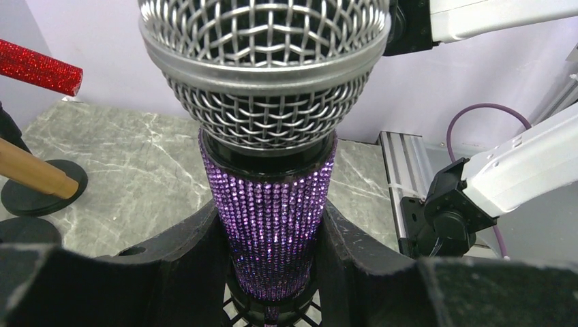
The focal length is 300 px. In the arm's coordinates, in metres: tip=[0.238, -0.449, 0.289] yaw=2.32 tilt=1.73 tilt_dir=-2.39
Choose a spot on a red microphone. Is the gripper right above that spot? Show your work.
Red microphone: at (26, 66)
Where the gripper would land: below the image
Gap right in the image ≈ -0.296 m
Gap up in the image ≈ 0.228 m
Image right, in the arm's axes = (cos(yaw), sin(yaw)) = (cos(2.32), sin(2.32)) = (-0.681, 0.732)
Image up, in the arm's axes = (-sin(yaw), cos(yaw)) = (-0.732, -0.681)
Move = gap right · image right + gap up · image up = -0.296 · (-0.681, 0.732) + 0.228 · (-0.732, -0.681) = (0.035, -0.372) m
Target = tip + move = (0.238, -0.449) + (0.035, -0.372) = (0.273, -0.821) m
Length of the move = √(0.035² + (-0.372)²) = 0.374 m
Lined up (within 0.02 m)? 0.374 ≥ 0.02, so no
